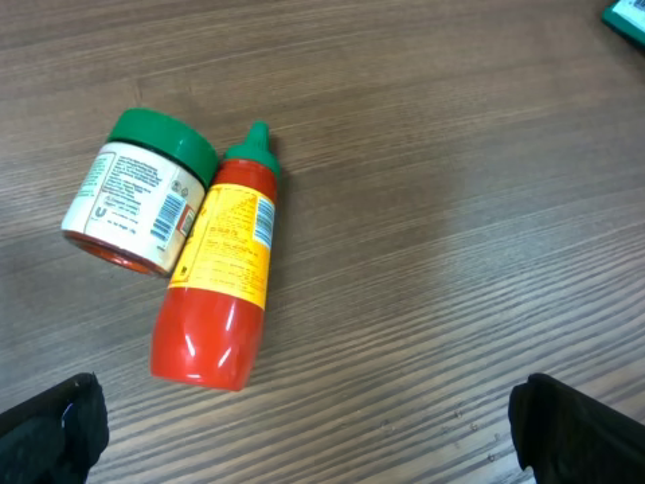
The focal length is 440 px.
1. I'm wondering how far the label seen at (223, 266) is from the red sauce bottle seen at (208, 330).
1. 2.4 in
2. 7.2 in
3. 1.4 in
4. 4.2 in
3
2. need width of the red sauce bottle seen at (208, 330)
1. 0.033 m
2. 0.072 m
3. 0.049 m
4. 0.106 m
3
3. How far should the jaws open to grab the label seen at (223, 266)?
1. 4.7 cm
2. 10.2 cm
1
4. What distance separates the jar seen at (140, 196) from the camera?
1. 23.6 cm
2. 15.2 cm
1
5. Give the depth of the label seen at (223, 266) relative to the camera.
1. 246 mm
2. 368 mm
1
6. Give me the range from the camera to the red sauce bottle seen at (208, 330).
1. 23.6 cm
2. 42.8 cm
1
